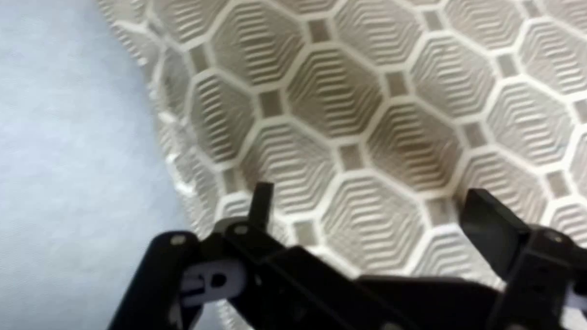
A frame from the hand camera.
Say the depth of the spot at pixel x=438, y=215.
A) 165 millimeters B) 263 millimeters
A
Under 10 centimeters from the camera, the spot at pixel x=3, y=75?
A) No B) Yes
A
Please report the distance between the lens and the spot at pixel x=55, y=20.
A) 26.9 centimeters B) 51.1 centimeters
A
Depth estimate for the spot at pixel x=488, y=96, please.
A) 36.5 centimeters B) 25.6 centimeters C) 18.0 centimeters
C
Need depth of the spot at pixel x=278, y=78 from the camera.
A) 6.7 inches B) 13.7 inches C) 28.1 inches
A
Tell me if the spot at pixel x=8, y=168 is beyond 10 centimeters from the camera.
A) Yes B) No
A
